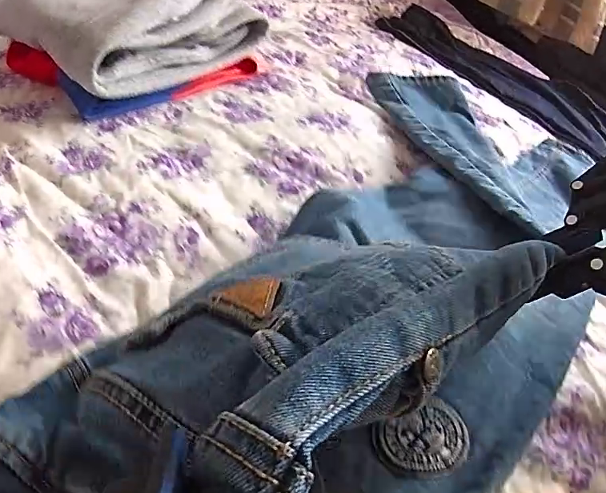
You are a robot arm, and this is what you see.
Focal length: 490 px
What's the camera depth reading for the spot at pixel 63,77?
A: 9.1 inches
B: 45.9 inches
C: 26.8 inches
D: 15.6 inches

D

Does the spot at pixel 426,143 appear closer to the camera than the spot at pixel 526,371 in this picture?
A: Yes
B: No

B

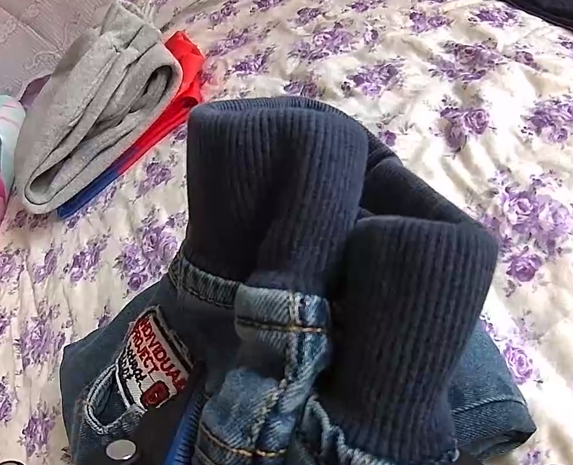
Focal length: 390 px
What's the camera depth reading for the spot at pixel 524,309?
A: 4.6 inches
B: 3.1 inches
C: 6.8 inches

C

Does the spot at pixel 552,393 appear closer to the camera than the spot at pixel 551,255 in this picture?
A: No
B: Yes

B

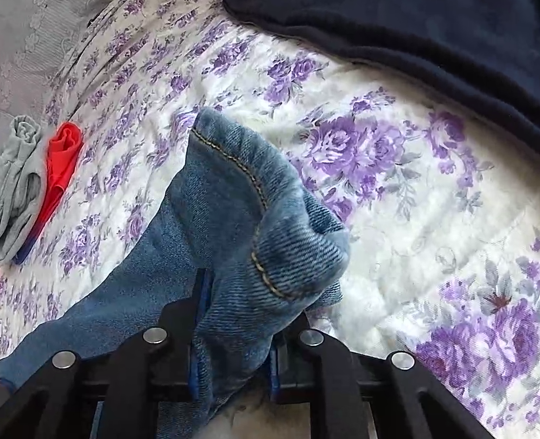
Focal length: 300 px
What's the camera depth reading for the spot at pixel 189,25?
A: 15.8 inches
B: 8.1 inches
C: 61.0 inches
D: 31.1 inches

A

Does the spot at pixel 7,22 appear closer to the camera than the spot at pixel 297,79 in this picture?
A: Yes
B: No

B

